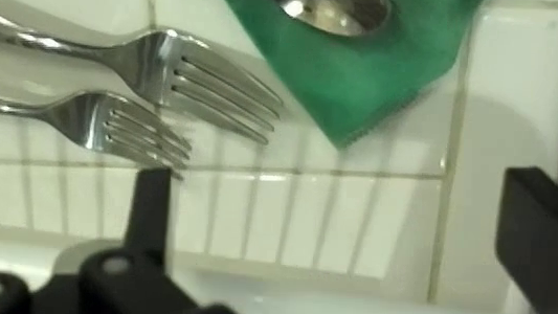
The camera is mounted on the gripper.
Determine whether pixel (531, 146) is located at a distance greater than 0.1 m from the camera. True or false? true
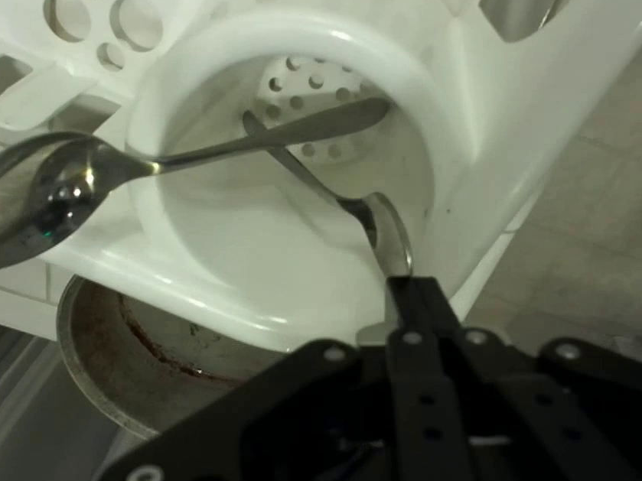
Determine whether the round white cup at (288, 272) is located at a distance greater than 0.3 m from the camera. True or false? false
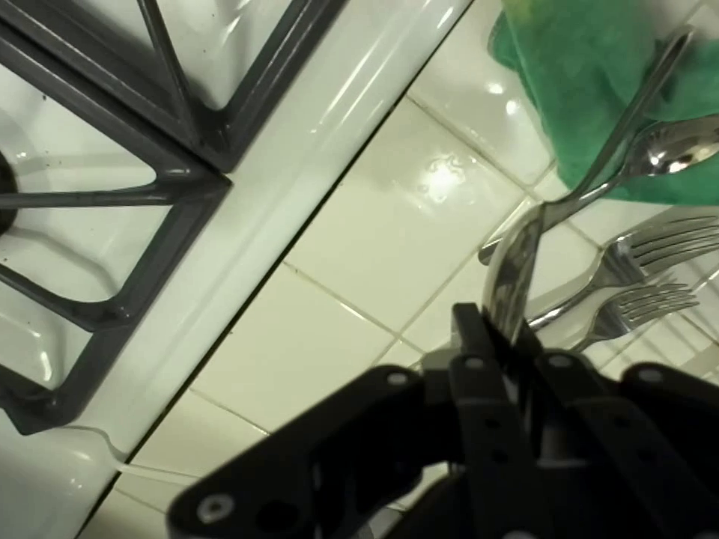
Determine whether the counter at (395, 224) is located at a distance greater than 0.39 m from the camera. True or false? false
